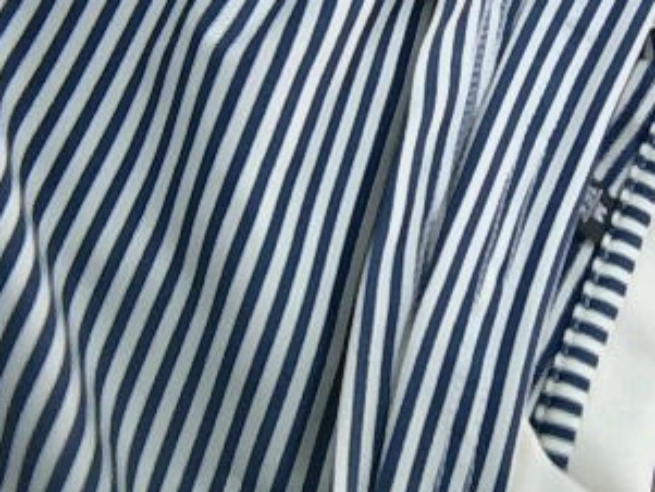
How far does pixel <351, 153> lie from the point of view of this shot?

Pixel <351, 153> sits about 23.0 centimetres away.

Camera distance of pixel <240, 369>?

It's 21.2 centimetres away.

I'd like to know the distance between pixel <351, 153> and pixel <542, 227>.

It's about 4.8 centimetres.

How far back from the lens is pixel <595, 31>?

I'd say 25.2 centimetres.

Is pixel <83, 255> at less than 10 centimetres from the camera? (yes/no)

no

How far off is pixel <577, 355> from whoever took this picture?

I'd say 23.4 centimetres.

